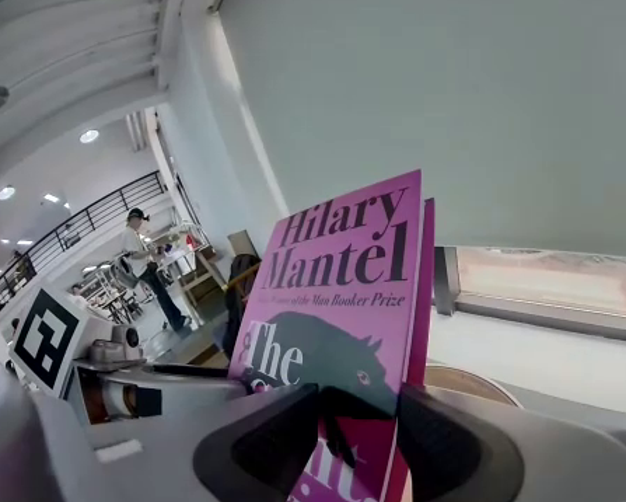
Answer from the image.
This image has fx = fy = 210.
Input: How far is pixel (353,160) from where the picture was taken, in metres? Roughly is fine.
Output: 0.79 m.
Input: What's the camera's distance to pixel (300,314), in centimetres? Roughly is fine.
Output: 13 cm.
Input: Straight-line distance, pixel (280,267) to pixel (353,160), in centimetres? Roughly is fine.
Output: 76 cm.
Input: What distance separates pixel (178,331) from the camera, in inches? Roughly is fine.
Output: 91 in.
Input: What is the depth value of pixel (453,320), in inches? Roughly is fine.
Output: 29 in.
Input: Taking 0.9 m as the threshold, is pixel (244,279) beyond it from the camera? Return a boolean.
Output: True
